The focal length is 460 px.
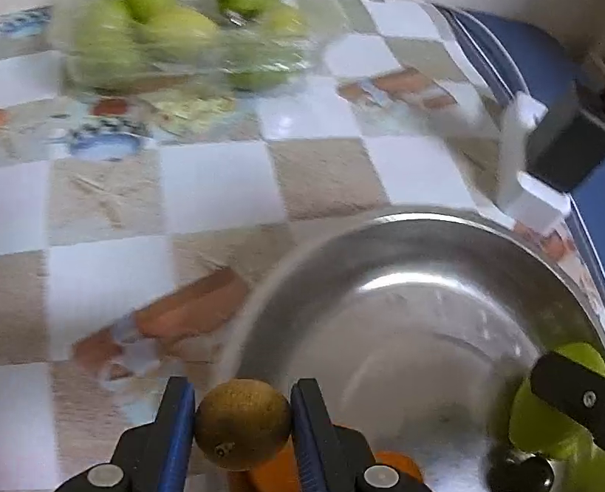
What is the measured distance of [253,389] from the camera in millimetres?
110

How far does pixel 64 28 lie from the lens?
0.785 ft

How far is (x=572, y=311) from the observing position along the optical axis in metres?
0.237

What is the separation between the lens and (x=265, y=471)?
0.534ft

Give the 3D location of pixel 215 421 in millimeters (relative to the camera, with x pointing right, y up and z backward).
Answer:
(-20, -43, -103)

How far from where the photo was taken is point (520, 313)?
0.827 feet

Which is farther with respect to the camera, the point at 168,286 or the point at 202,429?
the point at 168,286

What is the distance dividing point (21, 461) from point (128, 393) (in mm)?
64

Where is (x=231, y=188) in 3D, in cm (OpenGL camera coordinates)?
(-4.0, 3.3, -25.8)

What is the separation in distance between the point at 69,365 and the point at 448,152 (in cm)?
28.0

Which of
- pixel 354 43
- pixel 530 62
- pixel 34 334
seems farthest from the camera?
pixel 530 62

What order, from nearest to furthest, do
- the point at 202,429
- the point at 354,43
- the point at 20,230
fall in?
the point at 202,429 → the point at 20,230 → the point at 354,43

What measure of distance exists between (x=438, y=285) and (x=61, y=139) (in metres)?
0.244

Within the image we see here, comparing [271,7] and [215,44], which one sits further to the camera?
[271,7]

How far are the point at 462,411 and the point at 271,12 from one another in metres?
0.284

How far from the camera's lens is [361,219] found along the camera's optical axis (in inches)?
8.86

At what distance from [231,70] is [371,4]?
211mm

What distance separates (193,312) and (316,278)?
6.3cm

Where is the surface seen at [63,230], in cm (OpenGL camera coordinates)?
(-12.9, 1.0, -22.1)

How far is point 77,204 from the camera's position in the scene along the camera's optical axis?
23.0 cm

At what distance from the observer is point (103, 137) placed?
0.257 metres

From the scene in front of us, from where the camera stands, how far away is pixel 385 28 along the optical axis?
381 millimetres

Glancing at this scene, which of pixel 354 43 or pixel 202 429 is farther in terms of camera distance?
pixel 354 43
